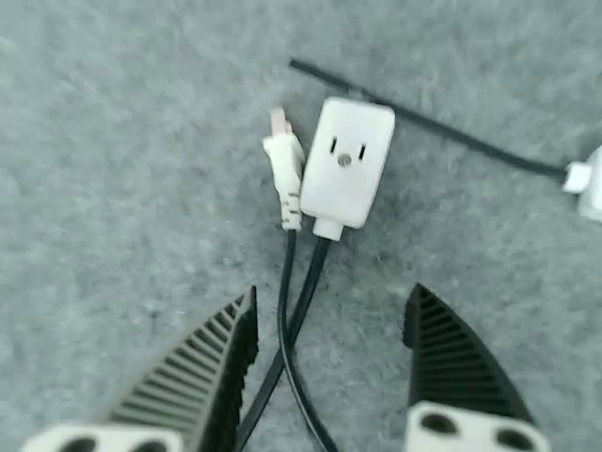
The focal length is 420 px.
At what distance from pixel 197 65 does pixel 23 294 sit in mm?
142

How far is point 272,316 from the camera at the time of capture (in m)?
0.188

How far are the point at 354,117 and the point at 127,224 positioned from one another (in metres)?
0.119

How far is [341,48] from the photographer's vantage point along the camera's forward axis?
209 mm

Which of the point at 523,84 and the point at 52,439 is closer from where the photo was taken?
the point at 52,439

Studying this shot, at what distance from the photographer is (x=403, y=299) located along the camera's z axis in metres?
0.181

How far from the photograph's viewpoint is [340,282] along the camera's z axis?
18.6cm

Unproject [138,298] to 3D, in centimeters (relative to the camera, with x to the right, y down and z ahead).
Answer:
(-7.5, 3.4, 19.9)

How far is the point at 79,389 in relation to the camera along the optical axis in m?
0.195

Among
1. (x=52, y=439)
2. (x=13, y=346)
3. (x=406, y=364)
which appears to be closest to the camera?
(x=52, y=439)

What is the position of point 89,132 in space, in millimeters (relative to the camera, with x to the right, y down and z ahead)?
(-109, -49, 221)

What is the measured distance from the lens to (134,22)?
0.232 metres

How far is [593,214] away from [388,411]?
114 millimetres

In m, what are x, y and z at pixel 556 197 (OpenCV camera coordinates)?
(0.108, -0.012, 0.180)

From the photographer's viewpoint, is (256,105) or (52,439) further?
(256,105)

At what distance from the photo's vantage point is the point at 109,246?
20.6 cm

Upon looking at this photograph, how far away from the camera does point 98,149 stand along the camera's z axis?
8.59 inches

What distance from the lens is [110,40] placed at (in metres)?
0.232

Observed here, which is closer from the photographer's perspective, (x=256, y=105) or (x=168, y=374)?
(x=168, y=374)

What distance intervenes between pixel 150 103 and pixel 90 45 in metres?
0.053

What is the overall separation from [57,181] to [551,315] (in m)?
0.237

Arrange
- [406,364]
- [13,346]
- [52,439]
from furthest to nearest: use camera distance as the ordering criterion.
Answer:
[13,346], [406,364], [52,439]

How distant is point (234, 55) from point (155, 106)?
0.048m
